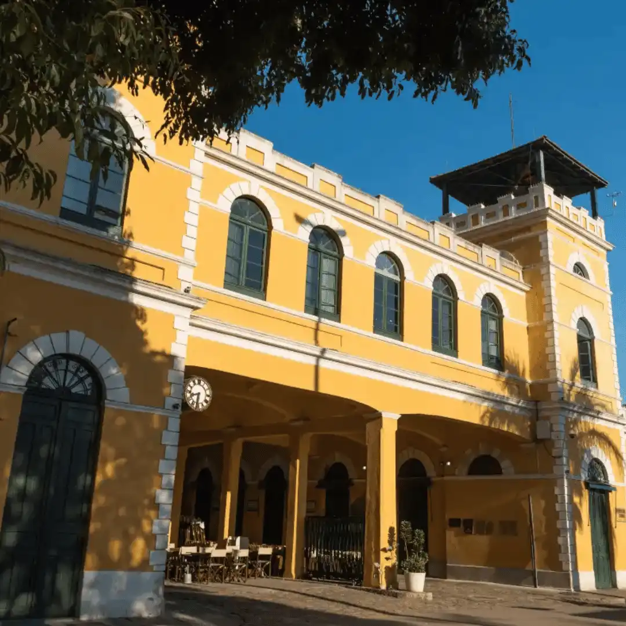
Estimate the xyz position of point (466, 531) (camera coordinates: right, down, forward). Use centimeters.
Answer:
(407, 577, 1858)

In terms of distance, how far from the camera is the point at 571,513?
1741cm

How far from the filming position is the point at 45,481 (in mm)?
9203

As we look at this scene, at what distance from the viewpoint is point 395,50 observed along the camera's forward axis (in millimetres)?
7578

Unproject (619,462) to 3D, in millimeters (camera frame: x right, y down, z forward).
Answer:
(8791, 4292, 20141)

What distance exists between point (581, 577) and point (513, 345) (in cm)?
593

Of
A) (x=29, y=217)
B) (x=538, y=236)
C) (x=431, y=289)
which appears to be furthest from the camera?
(x=538, y=236)

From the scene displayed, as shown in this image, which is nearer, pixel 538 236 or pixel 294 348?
pixel 294 348

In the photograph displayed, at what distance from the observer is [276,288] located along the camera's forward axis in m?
13.5

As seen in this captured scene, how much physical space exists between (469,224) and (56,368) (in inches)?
588

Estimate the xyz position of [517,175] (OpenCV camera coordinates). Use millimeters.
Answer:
(6438, -4338, 22156)

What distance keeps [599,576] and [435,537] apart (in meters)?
4.21

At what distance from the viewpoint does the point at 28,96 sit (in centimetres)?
478

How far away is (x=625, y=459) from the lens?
20422mm

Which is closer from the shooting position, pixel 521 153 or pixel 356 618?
pixel 356 618

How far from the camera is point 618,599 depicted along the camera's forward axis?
51.4 ft

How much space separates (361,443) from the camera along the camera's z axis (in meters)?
19.6

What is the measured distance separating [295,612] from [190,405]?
143 inches

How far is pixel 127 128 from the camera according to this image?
17.9 ft

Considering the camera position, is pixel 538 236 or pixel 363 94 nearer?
pixel 363 94

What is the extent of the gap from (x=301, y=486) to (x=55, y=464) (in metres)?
7.64

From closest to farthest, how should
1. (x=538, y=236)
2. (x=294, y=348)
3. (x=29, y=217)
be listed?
(x=29, y=217) < (x=294, y=348) < (x=538, y=236)

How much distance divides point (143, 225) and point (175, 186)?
946 mm
